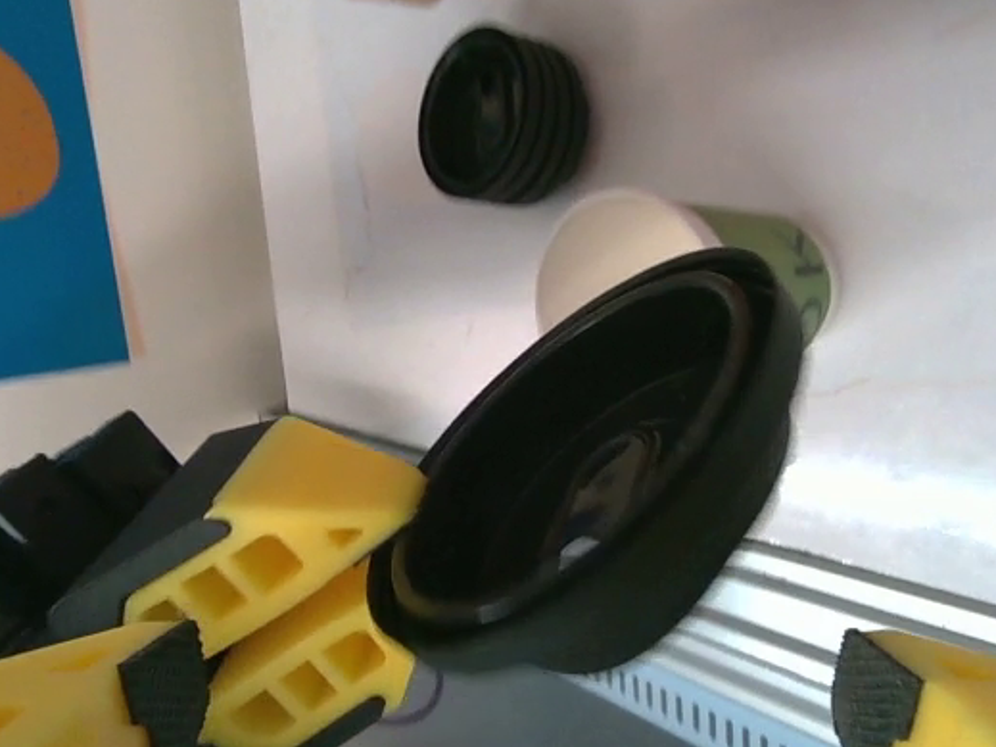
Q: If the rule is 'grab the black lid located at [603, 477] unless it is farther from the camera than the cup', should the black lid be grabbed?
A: Yes.
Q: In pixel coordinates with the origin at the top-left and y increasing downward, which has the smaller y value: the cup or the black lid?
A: The cup.
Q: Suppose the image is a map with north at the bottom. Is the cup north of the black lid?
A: No.
